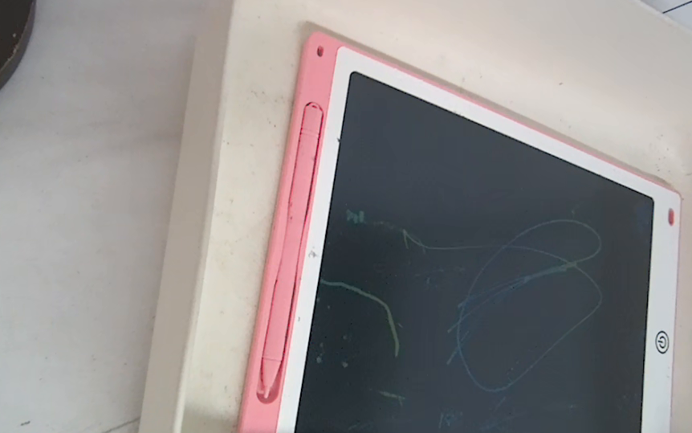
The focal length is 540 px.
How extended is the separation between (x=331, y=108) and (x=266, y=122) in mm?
32

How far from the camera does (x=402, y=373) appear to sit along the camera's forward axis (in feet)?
0.827

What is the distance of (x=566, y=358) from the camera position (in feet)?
1.017

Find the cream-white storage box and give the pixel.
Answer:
[210, 243]

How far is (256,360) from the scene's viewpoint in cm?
21.8

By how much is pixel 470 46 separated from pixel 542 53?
36mm

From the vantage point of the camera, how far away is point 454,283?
271 mm

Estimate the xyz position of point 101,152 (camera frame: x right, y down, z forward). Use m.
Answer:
(-0.097, -0.024, 0.201)

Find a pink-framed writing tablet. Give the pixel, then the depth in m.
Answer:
(469, 284), 0.275 m

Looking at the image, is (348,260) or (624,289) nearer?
(348,260)

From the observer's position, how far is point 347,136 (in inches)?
9.67

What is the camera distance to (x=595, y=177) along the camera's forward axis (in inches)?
13.27

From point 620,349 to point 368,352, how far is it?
171 mm

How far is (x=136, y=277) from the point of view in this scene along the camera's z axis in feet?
0.673

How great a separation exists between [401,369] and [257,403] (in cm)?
7.0

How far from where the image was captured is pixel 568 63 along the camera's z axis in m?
0.306

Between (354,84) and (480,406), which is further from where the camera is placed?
(480,406)

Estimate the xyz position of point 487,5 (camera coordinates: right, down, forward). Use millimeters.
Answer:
(62, -90, 260)

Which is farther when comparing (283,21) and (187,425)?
(283,21)
